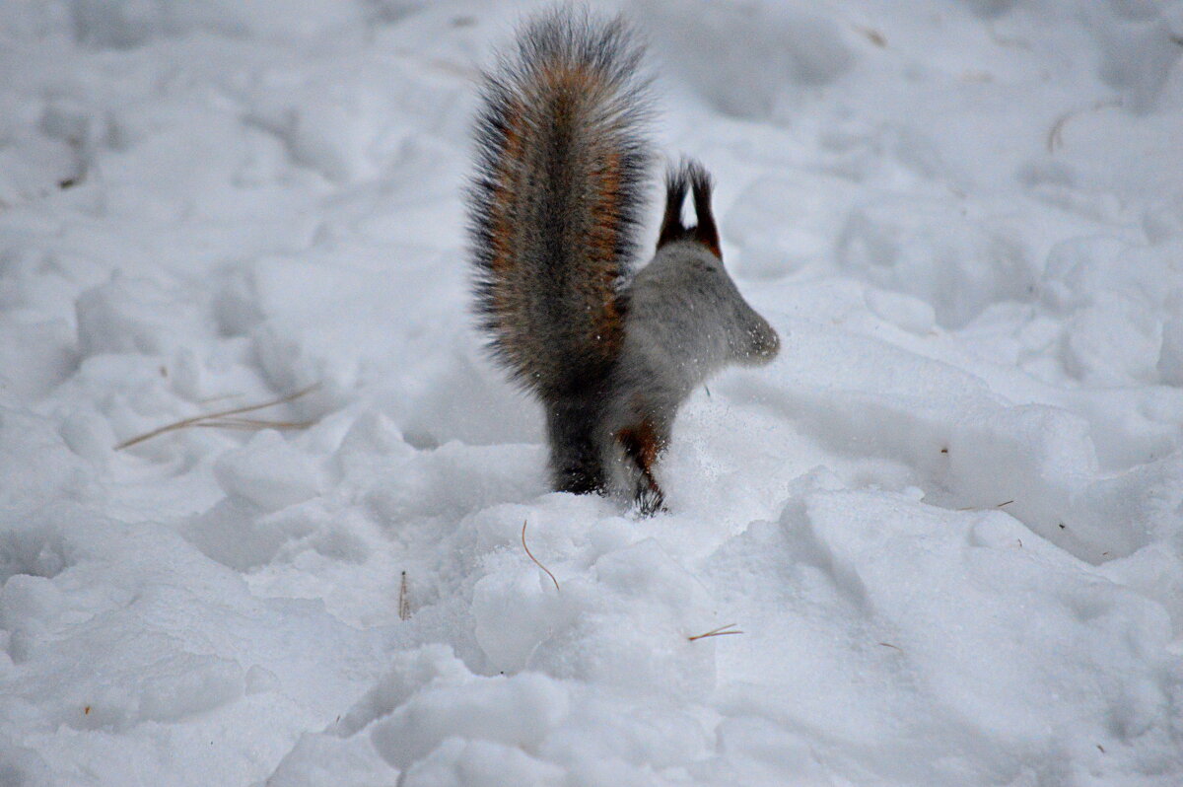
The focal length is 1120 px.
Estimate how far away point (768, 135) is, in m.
0.829
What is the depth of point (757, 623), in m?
0.405
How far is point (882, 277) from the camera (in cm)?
67.0
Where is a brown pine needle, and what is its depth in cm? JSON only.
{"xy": [229, 422], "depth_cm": 61.6}
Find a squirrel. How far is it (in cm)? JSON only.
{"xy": [591, 253], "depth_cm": 50.5}
